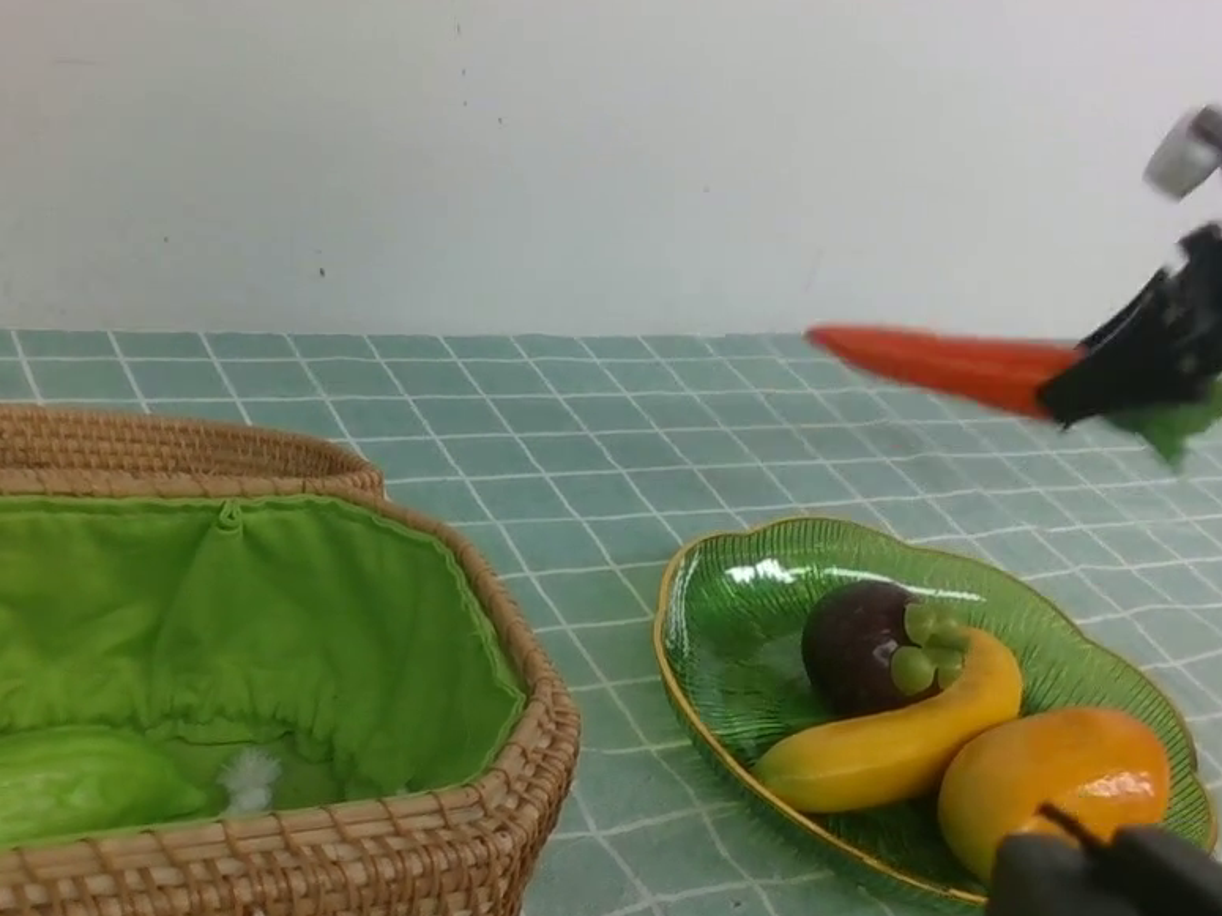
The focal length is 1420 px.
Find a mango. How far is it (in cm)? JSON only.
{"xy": [1072, 757], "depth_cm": 54.9}
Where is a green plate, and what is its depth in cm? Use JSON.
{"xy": [751, 579], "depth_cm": 67.2}
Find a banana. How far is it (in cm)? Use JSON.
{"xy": [856, 765], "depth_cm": 56.1}
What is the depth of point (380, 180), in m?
0.78
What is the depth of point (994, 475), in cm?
89.6
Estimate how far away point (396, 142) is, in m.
0.77
